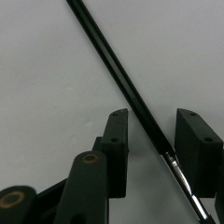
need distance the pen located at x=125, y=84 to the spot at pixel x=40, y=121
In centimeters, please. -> Approx. 5.2cm.
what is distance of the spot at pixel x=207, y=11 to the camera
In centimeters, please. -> Approx. 10.5cm.
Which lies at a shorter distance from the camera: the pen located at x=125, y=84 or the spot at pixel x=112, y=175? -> The spot at pixel x=112, y=175.
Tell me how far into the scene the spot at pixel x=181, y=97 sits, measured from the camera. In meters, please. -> Approx. 0.107m.
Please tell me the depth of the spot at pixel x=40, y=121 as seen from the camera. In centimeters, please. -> Approx. 11.7cm.
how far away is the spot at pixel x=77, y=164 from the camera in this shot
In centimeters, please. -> Approx. 6.4cm.
